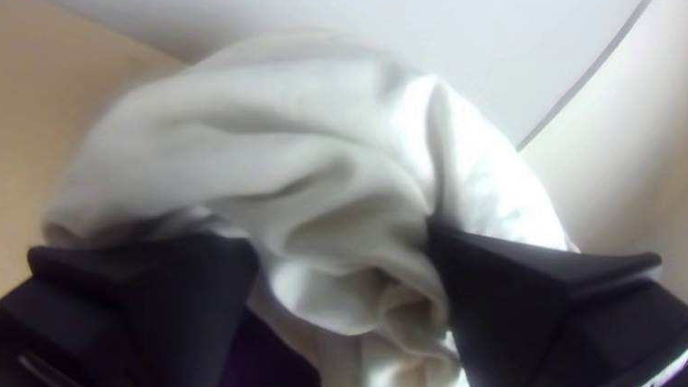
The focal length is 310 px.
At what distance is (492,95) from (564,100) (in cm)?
16.7

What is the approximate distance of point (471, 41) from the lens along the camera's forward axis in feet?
1.330

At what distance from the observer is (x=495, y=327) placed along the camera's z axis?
0.221ft

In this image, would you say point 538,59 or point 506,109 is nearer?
point 538,59

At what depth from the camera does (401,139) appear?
100mm

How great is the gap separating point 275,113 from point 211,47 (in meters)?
0.416

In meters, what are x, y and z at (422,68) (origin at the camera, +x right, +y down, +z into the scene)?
(0.121, -0.190, 0.446)

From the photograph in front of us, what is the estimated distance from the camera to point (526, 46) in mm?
400

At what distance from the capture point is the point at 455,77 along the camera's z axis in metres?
0.453

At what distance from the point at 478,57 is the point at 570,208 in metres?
0.581

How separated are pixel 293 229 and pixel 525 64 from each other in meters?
0.508

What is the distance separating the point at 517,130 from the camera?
1.739 feet

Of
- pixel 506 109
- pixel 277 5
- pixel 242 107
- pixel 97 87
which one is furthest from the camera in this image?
pixel 506 109

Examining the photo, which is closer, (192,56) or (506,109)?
(192,56)

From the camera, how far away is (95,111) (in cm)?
20.7

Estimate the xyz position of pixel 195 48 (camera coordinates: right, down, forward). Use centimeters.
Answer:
(-23.5, -22.0, 41.4)

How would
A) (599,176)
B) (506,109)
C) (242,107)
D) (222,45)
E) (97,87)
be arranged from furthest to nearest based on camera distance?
(599,176), (506,109), (222,45), (97,87), (242,107)

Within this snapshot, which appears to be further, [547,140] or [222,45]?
[547,140]

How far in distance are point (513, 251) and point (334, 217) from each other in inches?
2.10

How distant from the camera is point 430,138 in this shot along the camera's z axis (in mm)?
103

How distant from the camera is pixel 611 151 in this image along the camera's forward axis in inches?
21.98

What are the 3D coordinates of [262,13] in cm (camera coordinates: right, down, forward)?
(-11.7, -25.1, 37.9)

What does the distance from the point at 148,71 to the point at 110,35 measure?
0.089 metres
